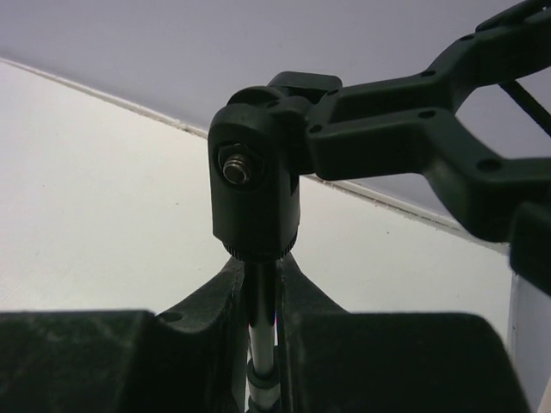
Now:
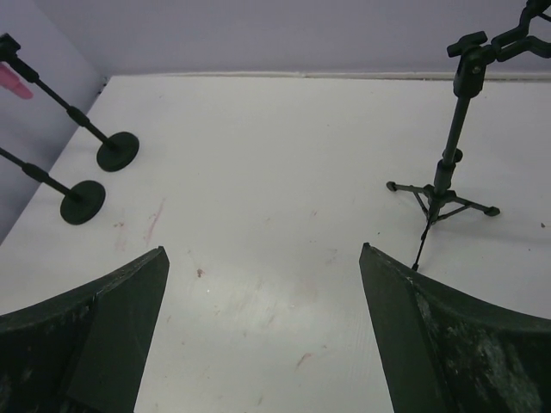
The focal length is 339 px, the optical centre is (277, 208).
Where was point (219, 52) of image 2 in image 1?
[84, 59]
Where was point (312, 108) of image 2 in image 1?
[169, 174]
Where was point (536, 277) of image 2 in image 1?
out of view
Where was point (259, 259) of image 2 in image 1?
out of view
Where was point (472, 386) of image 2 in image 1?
on the gripper
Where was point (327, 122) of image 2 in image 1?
[179, 200]
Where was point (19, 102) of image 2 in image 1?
out of view
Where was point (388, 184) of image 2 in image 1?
hidden
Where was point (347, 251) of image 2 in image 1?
out of view
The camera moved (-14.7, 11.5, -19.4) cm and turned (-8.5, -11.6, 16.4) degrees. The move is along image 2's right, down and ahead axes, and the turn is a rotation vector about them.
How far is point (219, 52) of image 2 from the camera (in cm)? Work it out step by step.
Match in image 1: (84, 59)
Lens distortion: small
Without the rotation = (84, 59) rotated by (8.5, 11.6, -16.4) degrees = (118, 65)
Shift in x = 118 - 219 = -101 px
Pixels from centre = 118 - 277 = -159 px
Depth = (focal length × move right - pixels from centre × move ahead) / shift = (339 × (-14.7) - (-159) × (-19.4)) / (-101) = (-4983.3 - 3084.6) / (-101) = -8067.9 / (-101) = 79.9 cm
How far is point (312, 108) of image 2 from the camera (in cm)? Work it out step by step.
Match in image 1: (169, 174)
Lens distortion: small
Without the rotation = (169, 174) rotated by (8.5, 11.6, -16.4) degrees = (227, 147)
Shift in x = 227 - 312 = -85 px
Pixels from centre = 227 - 277 = -50 px
Depth = (focal length × move right - pixels from centre × move ahead) / shift = (339 × (-14.7) - (-50) × (-19.4)) / (-85) = (-4983.3 - 970) / (-85) = -5953.3 / (-85) = 70.0 cm
